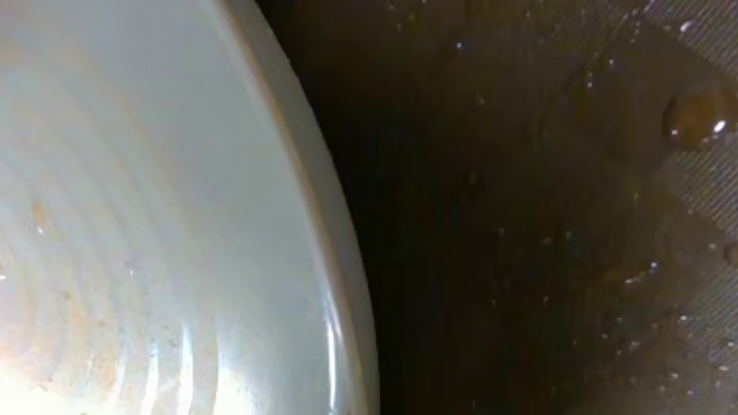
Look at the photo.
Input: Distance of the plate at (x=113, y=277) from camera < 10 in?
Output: Yep
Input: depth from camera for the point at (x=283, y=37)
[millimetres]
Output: About 85 mm
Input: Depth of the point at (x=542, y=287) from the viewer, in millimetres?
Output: About 80 mm
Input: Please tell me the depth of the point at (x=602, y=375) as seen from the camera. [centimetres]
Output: About 8.0 cm
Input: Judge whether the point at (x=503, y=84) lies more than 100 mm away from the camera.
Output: Nope
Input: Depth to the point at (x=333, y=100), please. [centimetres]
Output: About 8.5 cm
